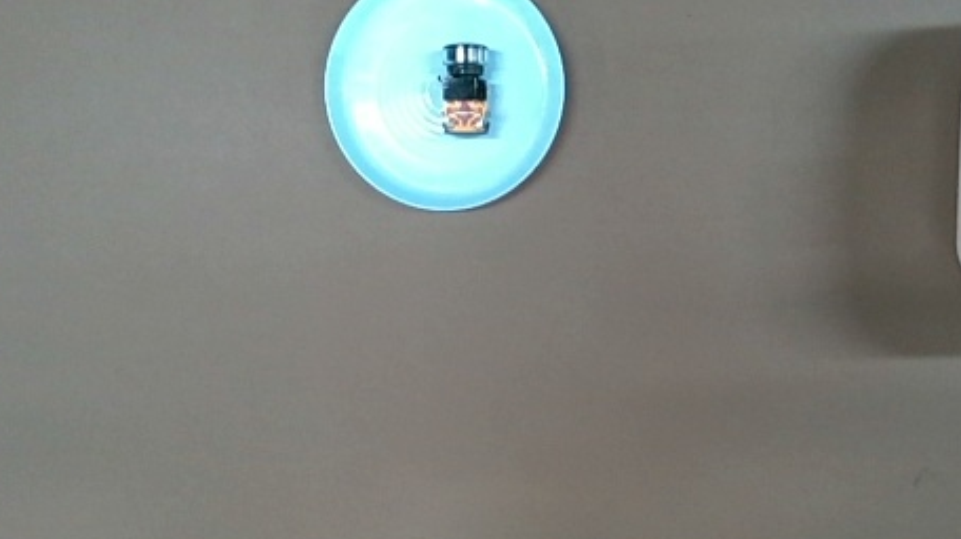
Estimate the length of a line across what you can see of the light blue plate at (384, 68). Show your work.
True size ≈ 18.4 cm
Edges: (325, 87), (563, 87)
Apparent size = 563 − 325 = 238 px
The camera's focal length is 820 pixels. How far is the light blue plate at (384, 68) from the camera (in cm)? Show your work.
Distance from the camera = focal length × true size ÷ apparent size = 820 × 18.4 ÷ 238 = 63.4 cm
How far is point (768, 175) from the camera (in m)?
0.65
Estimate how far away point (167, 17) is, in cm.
64.3
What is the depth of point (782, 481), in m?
0.68
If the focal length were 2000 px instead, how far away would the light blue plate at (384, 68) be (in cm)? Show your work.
Distance from the camera = focal length × true size ÷ apparent size = 2000 × 18.4 ÷ 238 = 154.6 cm
